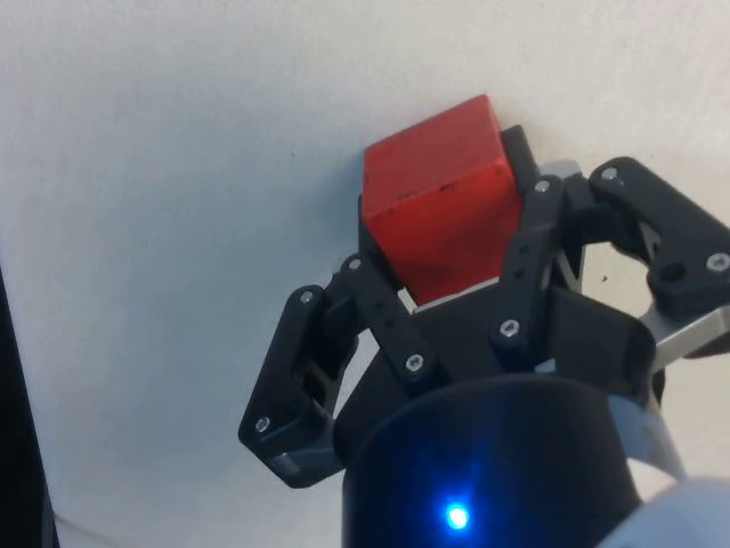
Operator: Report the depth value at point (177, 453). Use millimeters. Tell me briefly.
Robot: The distance from the camera to point (177, 453) is 381 millimeters.
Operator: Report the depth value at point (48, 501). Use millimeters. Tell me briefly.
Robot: The distance from the camera to point (48, 501) is 415 millimeters.
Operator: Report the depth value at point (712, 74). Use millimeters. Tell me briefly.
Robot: The distance from the camera to point (712, 74) is 241 millimeters.
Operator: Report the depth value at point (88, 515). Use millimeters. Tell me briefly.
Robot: The distance from the camera to point (88, 515) is 420 millimeters.
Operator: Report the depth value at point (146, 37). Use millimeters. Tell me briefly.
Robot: The distance from the camera to point (146, 37) is 239 millimeters.
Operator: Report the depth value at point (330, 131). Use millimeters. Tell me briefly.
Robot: The distance from the camera to point (330, 131) is 259 millimeters.
